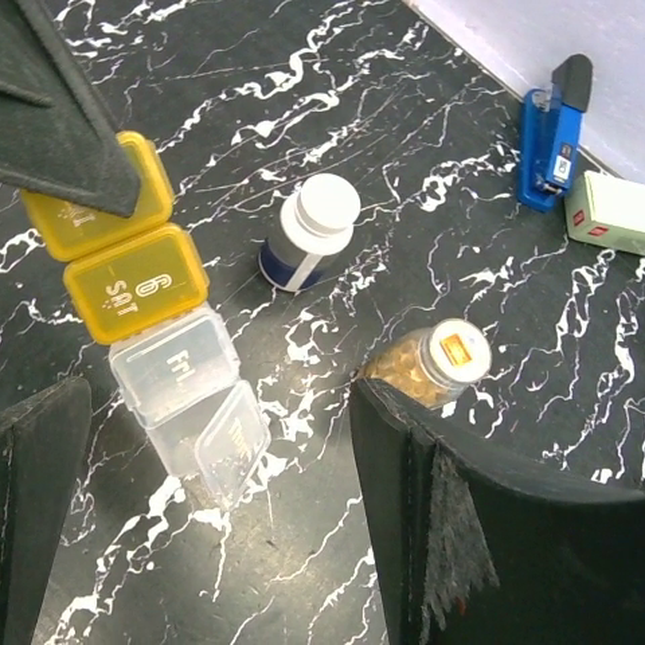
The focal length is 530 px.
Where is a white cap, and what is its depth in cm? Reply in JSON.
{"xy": [460, 352], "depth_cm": 30.0}
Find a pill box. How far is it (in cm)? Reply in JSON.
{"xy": [144, 281], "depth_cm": 16.6}
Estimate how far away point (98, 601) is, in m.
0.299
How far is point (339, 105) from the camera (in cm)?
47.8
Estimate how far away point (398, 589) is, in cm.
10.7
